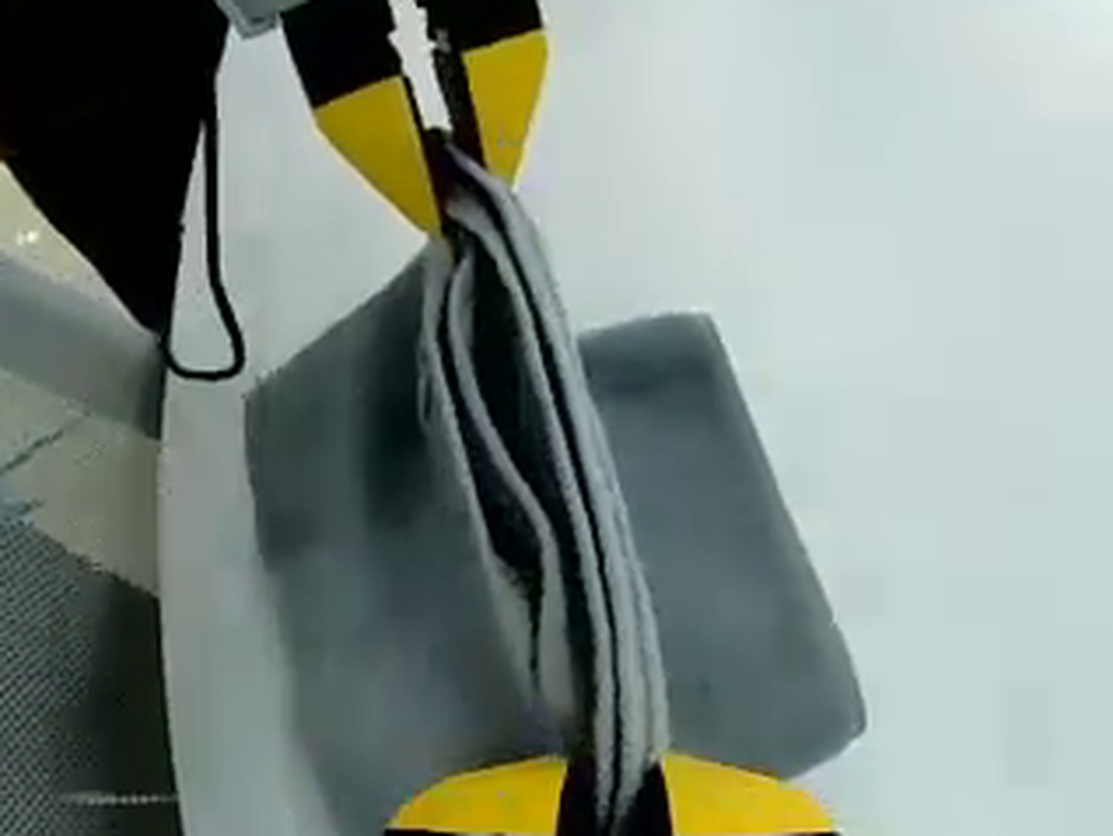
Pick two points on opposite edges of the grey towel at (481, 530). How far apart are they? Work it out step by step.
Actual size ≈ 19.8 cm
Endpoints: (277, 608), (751, 428)
Apparent size = sqrt((751 - 277)^2 + (608 - 428)^2) = 507 px
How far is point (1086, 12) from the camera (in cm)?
43.3
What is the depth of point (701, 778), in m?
0.100
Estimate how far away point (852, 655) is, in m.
0.251
